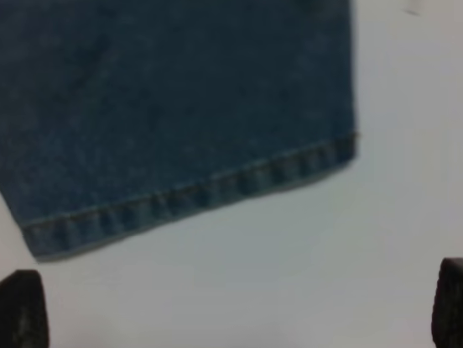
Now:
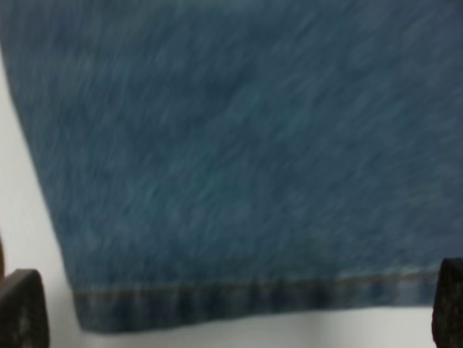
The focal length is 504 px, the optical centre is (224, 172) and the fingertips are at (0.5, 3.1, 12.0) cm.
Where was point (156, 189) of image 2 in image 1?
[63, 139]
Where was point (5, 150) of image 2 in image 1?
out of view
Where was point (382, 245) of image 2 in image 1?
[236, 148]
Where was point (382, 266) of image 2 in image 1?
[240, 163]
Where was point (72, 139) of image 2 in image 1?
out of view
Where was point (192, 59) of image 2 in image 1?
[65, 36]
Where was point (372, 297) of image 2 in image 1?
[241, 189]
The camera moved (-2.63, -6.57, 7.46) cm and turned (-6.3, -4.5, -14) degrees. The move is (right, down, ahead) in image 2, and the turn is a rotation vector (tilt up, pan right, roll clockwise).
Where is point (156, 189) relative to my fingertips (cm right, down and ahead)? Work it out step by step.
In image 1: (63, 139)
Lens distortion: small
Corrected for the turn = (63, 139) rotated by (6.3, 4.5, 14) degrees = (122, 51)
Shift in y = 51 − 189 = -138 px
Pixels from centre = 51 − 172 = -121 px
Depth = (focal length × move down − pixels from centre × move ahead) ÷ shift = (504 × (-6.57) − (-121) × 7.46) ÷ (-138) = (-3311.28 − (-902.66)) ÷ (-138) = -2408.62 ÷ (-138) = 17.5 cm
Right of the camera = (x − centre x) × depth ÷ focal length = (156 − 224) × 17.5 ÷ 504 = -2.4 cm
Down from the camera = (y − centre y) × depth ÷ focal length = (189 − 172) × 17.5 ÷ 504 = 0.6 cm
Offset = (right, down, depth) − fingertips = (-2.4, 0.6, 17.5) − (0.5, 3.1, 12.0) = (-2.9, -2.5, 5.5) cm
If I closed now, would that point be between the fingertips? no
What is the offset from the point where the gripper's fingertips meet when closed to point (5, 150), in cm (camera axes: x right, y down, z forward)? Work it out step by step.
In image 1: out of view, so can't triangulate
Depth by eye ≈ 16.5 cm
Right of the camera = (x − centre x) × depth ÷ focal length = (5 − 224) × 16.5 ÷ 504 = -7.2 cm
Down from the camera = (y − centre y) × depth ÷ focal length = (150 − 172) × 16.5 ÷ 504 = -0.7 cm
Offset = (right, down, depth) − fingertips = (-7.2, -0.7, 16.5) − (0.5, 3.1, 12.0) = (-7.7, -3.8, 4.5) cm
If I closed now, would that point be between the fingertips? no
